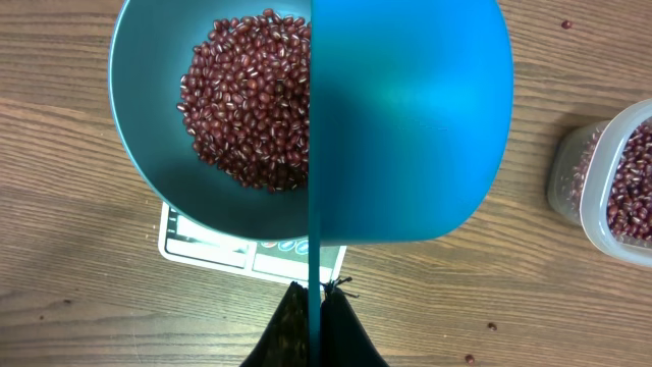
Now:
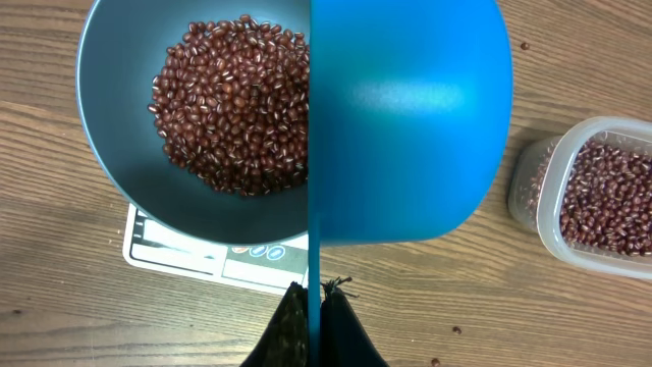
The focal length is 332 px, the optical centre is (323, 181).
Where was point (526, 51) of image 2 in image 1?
[568, 30]
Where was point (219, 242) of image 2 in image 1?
[245, 237]
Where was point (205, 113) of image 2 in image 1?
[231, 110]
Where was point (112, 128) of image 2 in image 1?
[143, 128]
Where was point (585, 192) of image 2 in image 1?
[636, 181]
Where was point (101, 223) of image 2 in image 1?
[137, 219]
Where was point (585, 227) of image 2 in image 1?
[636, 219]
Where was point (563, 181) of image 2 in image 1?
[611, 170]
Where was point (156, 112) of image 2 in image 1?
[184, 111]
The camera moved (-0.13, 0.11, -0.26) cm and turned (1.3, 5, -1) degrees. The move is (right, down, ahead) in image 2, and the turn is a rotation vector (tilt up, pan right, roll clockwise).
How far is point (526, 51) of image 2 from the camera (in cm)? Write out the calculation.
In image 1: (568, 30)
Lens distortion: small
With the camera's turn undone = (568, 30) rotated by (-1.3, -5, 1) degrees = (526, 51)
Shift in x = 526 - 526 = 0 px, too small to triangulate
Depth by eye: about 30.0 cm
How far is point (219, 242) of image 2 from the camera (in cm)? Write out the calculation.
In image 1: (245, 237)
Lens distortion: small
With the camera's turn undone = (245, 237) rotated by (-1.3, -5, 1) degrees = (212, 245)
Shift in x = 212 - 219 = -7 px, too small to triangulate
Depth by eye: about 18.2 cm
